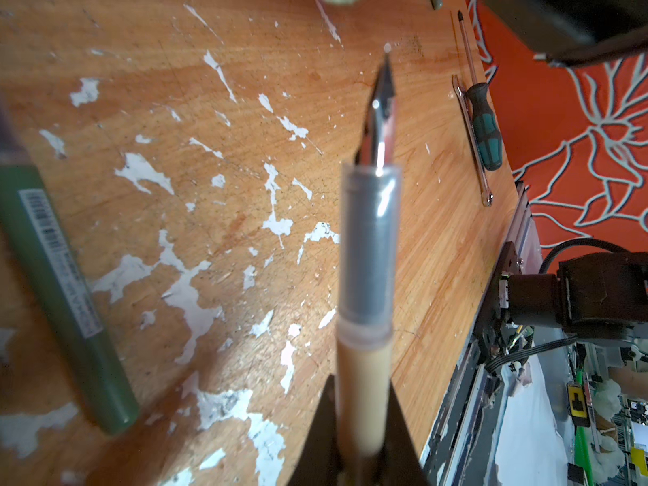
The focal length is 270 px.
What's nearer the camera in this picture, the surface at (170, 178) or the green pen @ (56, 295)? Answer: the green pen @ (56, 295)
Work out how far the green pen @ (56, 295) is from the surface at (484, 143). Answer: 40.6 centimeters
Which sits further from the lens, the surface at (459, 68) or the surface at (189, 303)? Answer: the surface at (459, 68)
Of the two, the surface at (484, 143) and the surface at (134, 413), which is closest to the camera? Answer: the surface at (134, 413)
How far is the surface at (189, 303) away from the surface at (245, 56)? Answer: 11.9 centimeters
